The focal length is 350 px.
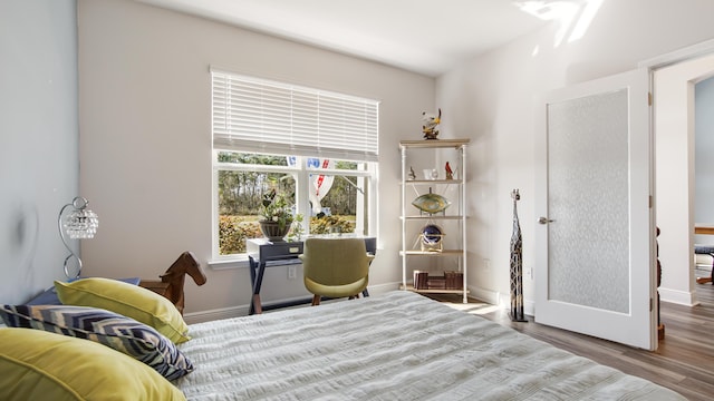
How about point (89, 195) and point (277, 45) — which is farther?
point (277, 45)

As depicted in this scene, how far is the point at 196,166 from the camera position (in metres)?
3.09

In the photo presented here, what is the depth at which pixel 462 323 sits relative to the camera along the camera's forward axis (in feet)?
5.37

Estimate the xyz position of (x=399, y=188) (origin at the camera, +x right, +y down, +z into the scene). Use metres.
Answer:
(0.52, -0.14, 4.25)

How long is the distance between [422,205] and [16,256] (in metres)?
3.26

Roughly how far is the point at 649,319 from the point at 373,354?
2.38 m

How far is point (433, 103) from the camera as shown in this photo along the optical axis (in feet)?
14.8

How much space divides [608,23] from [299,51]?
2731 mm

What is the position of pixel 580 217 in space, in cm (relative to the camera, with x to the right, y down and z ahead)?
(187, 14, 292)

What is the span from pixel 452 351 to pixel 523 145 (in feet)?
8.97

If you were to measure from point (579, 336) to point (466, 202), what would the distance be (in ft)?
5.82

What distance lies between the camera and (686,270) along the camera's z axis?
12.1 ft

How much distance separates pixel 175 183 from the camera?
9.84 feet

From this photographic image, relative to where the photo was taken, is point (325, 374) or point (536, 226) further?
point (536, 226)

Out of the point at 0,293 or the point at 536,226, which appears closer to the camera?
the point at 0,293

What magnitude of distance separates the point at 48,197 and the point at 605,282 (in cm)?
385

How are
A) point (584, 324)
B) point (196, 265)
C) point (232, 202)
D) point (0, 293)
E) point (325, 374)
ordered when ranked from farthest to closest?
1. point (232, 202)
2. point (584, 324)
3. point (196, 265)
4. point (0, 293)
5. point (325, 374)

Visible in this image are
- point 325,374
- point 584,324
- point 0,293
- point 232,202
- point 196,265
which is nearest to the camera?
point 325,374

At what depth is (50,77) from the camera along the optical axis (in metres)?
2.02

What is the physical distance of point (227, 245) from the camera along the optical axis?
3.35 m

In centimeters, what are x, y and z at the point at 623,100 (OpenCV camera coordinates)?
(203, -76, 267)

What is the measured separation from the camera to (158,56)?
9.61 feet

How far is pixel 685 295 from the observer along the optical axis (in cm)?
366
